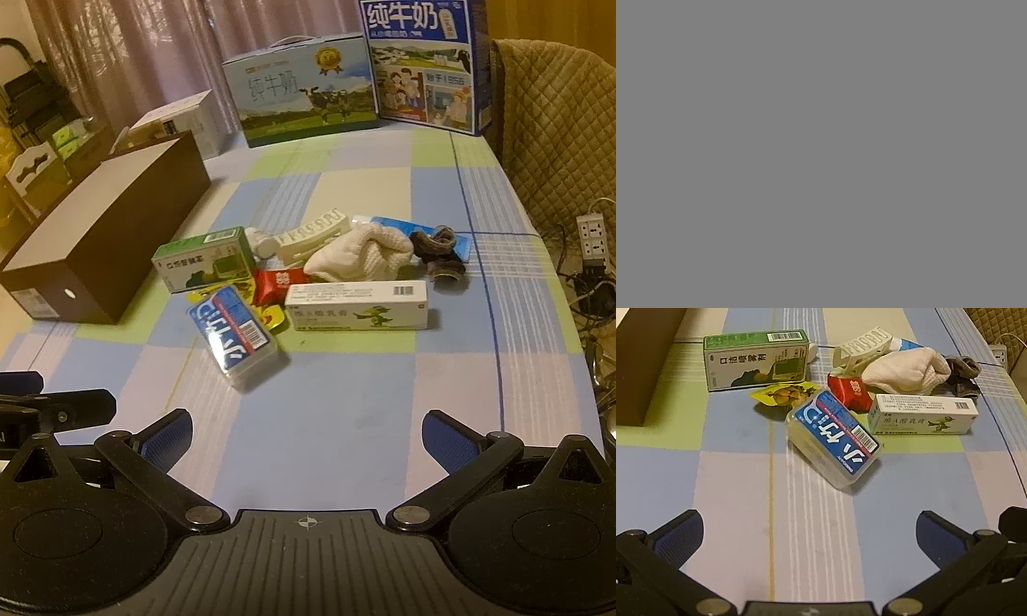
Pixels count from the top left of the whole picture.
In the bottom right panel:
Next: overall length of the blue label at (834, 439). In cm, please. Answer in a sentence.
The estimate for the length of the blue label at (834, 439) is 7.1 cm.

